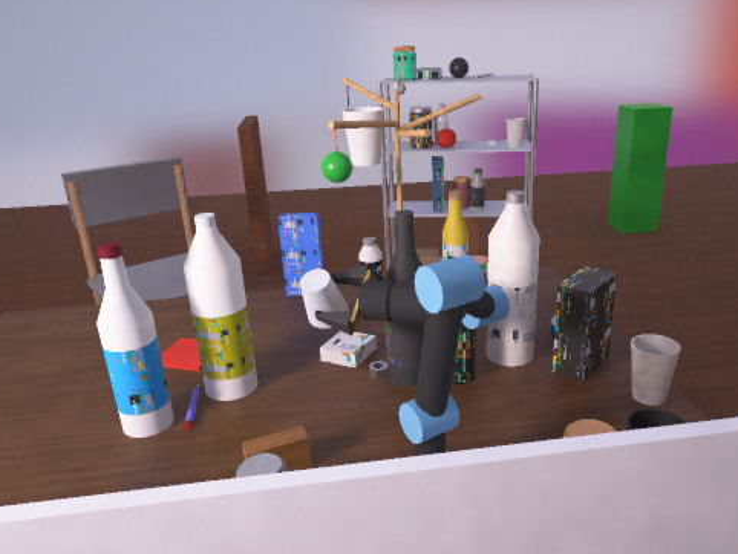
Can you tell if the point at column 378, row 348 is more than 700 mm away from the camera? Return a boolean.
true

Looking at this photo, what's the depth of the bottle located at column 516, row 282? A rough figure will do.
1058 mm

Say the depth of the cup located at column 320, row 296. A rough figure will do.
942 mm

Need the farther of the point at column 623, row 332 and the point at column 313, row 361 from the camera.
the point at column 623, row 332

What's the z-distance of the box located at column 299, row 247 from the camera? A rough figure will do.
1435 mm

